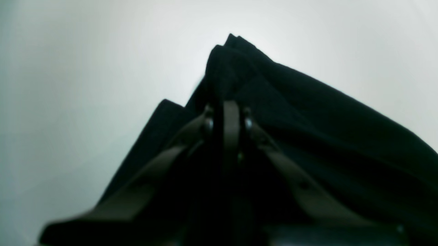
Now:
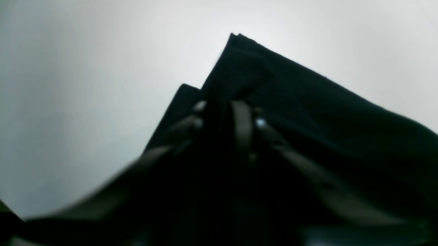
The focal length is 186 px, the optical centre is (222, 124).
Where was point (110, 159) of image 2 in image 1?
[59, 188]
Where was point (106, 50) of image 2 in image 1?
[64, 53]
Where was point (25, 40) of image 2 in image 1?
out of view
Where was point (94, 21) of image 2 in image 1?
[53, 18]
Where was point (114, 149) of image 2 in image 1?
[66, 176]
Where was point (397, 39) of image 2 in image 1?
[393, 56]
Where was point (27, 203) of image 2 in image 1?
out of view
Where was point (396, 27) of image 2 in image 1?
[392, 44]
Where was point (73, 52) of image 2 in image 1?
[23, 54]
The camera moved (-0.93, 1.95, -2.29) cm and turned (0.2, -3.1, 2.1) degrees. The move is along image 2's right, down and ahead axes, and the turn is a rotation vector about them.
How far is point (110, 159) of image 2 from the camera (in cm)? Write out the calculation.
In image 1: (59, 188)
Lens distortion: small
Corrected for the turn = (59, 188) rotated by (-0.2, 3.1, -2.1) degrees = (78, 191)
Parallax in x = 78 - 110 = -32 px
Pixels from centre = 78 - 222 = -144 px
Depth = (focal length * move right - pixels from centre * move ahead) / parallax = (186 * (-0.93) - (-144) * (-2.29)) / (-32) = (-172.98 - 329.76) / (-32) = -502.74 / (-32) = 15.7 cm
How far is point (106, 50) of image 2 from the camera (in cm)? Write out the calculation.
In image 1: (64, 53)
Lens distortion: small
Corrected for the turn = (64, 53) rotated by (-0.2, 3.1, -2.1) degrees = (78, 62)
Parallax in x = 78 - 106 = -28 px
Pixels from centre = 78 - 222 = -144 px
Depth = (focal length * move right - pixels from centre * move ahead) / parallax = (186 * (-0.93) - (-144) * (-2.29)) / (-28) = (-172.98 - 329.76) / (-28) = -502.74 / (-28) = 18.0 cm
